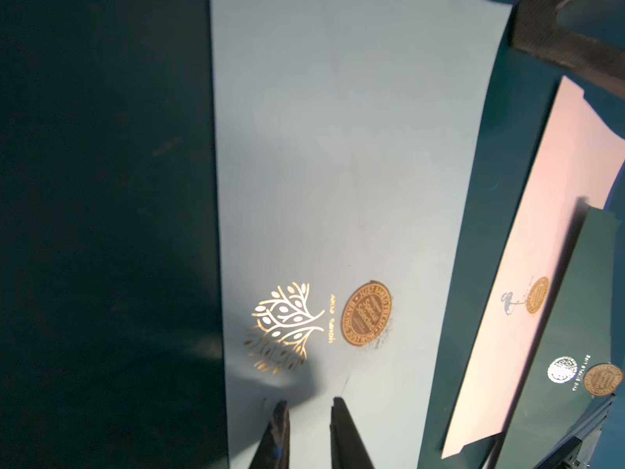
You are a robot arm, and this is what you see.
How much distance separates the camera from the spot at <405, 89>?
Maybe 0.090 m.
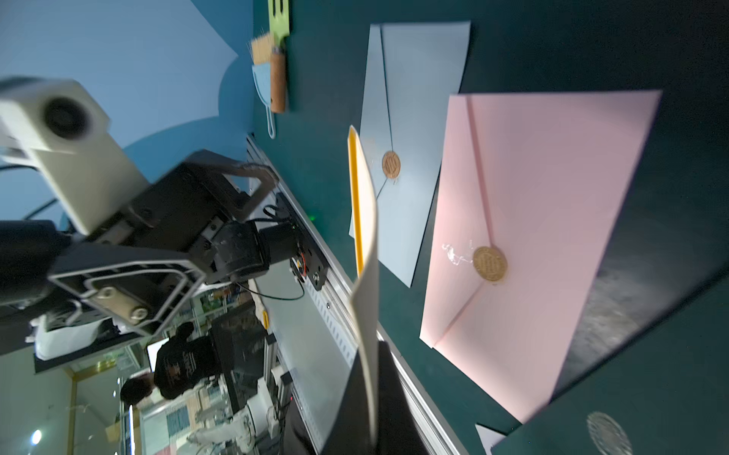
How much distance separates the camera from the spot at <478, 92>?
Maybe 0.177 m.
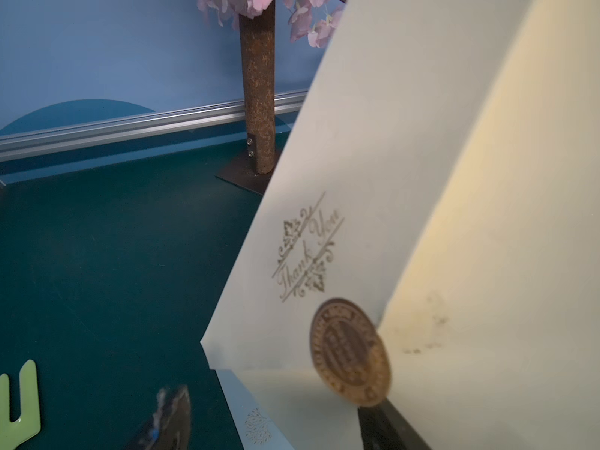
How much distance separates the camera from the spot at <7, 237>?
Maybe 0.367 m.
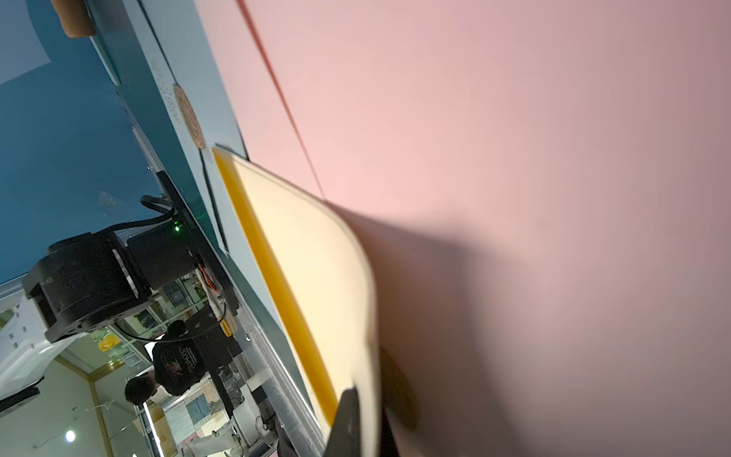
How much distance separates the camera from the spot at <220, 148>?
Maybe 0.120 m.
